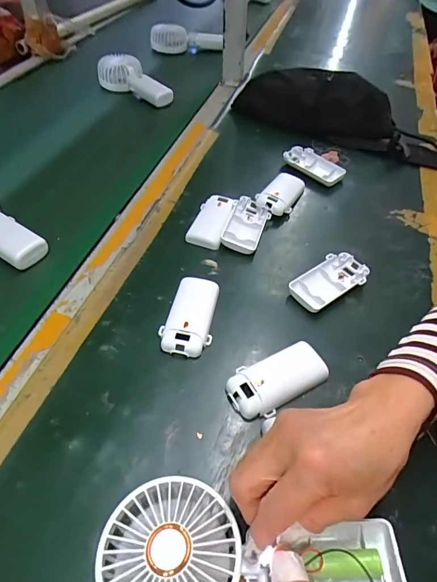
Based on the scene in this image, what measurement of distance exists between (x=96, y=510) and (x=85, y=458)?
0.04m

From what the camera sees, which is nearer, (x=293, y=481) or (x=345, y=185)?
(x=293, y=481)

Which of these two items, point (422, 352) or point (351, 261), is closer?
point (422, 352)

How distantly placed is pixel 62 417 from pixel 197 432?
11.5cm

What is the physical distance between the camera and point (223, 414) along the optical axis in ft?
1.11

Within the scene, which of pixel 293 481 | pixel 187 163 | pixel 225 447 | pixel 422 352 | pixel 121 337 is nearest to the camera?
pixel 293 481

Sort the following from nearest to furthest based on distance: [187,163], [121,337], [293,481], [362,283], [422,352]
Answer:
1. [293,481]
2. [422,352]
3. [121,337]
4. [362,283]
5. [187,163]

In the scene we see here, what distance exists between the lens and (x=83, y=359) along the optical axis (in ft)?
1.19

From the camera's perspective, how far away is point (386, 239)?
0.51 metres

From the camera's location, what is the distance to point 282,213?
20.34 inches

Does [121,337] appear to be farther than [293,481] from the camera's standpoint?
Yes

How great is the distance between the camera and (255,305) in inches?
16.57

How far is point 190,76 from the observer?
81.4cm

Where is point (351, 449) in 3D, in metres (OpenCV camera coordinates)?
(0.077, 0.091, 0.221)

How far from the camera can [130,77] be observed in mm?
784

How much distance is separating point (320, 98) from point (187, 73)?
1.045 ft

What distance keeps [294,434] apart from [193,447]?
0.11 meters

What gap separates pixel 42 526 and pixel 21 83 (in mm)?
885

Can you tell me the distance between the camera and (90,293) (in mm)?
413

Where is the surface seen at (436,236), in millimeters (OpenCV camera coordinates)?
(292, -73, 514)

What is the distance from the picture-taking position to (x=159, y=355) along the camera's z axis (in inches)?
14.71

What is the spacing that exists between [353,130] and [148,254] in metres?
0.44

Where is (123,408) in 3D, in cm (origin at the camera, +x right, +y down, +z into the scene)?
(-8.3, 10.3, 33.6)
